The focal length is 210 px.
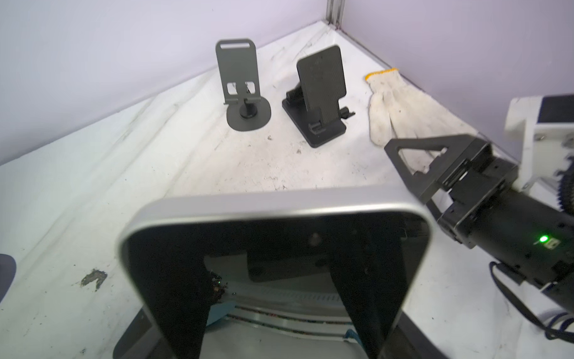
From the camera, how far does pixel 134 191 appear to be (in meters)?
0.329

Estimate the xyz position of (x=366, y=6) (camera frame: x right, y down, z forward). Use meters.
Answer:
(0.183, -0.371, 0.482)

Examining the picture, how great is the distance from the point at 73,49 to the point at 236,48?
27.5 centimetres

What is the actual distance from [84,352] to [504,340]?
0.462m

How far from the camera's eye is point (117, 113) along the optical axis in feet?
1.324

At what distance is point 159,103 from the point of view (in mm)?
412

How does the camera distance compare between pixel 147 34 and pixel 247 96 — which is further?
pixel 147 34

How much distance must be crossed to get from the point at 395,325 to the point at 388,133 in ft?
1.102

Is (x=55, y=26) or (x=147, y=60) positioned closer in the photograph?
(x=55, y=26)

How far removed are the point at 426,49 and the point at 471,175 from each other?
36.0cm

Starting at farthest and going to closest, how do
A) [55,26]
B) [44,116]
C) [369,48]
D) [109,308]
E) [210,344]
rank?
[369,48]
[44,116]
[55,26]
[109,308]
[210,344]

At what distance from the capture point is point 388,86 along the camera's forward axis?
0.399 m

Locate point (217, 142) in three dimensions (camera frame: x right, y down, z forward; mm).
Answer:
(-120, -60, 364)

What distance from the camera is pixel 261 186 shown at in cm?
32.4

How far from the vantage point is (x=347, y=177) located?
0.326 metres

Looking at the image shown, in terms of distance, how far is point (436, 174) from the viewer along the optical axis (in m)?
0.182

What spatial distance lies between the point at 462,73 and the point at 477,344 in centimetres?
39.8

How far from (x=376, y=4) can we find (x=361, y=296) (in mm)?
578

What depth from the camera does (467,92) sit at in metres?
0.393

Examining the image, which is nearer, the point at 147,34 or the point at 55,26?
the point at 55,26

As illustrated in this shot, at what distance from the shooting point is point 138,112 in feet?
1.324

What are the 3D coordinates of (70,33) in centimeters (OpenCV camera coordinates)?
(-33.5, -21.1, 32.2)

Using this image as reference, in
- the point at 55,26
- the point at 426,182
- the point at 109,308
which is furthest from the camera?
the point at 55,26
